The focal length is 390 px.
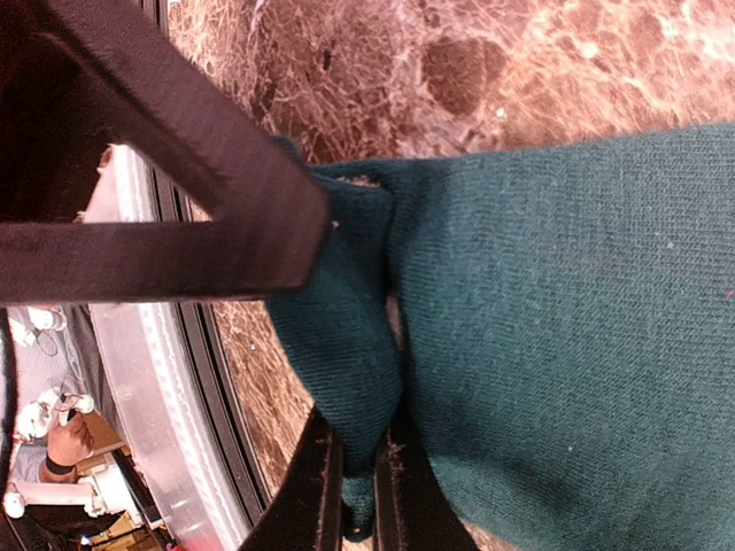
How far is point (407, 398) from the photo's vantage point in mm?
80

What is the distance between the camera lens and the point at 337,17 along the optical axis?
0.081m

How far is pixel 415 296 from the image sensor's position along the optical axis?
0.241 ft

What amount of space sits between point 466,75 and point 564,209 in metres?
0.031

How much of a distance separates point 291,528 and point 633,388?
0.052 metres

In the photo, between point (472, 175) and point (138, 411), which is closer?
point (472, 175)

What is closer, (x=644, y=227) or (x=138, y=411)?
(x=644, y=227)

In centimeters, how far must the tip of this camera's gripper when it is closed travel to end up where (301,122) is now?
7.4

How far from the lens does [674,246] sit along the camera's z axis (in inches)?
1.61

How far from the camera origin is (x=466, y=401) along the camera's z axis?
0.226 feet

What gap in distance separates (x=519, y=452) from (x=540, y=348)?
2.1 cm

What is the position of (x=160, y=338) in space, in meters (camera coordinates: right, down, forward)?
(-0.119, 0.037, 0.218)

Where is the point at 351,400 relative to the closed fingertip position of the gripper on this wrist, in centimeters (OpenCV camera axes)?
(-0.2, -0.8, -1.2)

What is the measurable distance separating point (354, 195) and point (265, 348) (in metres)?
0.079

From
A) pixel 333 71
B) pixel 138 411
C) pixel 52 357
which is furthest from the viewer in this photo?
pixel 52 357

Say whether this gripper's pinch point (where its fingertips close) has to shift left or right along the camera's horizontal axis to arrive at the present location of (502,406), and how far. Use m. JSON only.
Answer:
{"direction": "right", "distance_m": 0.025}

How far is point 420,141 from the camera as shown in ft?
0.241

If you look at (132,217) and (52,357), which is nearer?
(132,217)

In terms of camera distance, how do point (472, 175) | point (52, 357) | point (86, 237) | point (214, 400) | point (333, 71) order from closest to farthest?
1. point (86, 237)
2. point (472, 175)
3. point (333, 71)
4. point (214, 400)
5. point (52, 357)

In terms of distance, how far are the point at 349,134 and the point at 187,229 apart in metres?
0.051

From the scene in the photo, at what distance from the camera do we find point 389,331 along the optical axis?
7.4 centimetres

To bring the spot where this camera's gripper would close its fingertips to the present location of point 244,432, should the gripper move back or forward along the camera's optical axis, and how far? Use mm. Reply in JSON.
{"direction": "forward", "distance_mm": 81}

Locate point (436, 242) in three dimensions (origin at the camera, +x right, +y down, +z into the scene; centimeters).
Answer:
(1.4, -0.6, 6.9)

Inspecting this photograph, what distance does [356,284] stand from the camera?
71 mm

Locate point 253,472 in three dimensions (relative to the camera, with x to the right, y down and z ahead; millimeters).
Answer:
(-49, 93, 166)

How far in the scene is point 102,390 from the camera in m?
0.784
